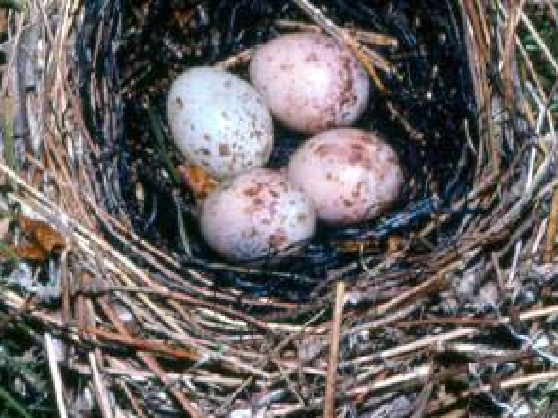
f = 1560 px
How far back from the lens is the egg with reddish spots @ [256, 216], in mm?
approx. 226 mm
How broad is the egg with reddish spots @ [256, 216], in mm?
approx. 13 mm
